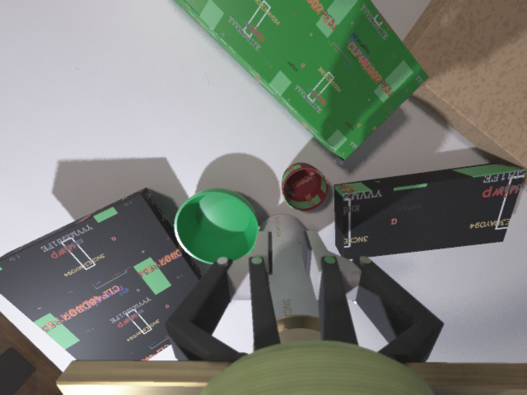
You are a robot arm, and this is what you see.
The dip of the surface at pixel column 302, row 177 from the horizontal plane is 0°.
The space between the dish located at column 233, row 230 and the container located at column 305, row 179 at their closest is 1.2 in.
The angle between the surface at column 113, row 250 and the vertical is 66°.
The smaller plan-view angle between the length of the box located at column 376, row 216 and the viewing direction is 81°.
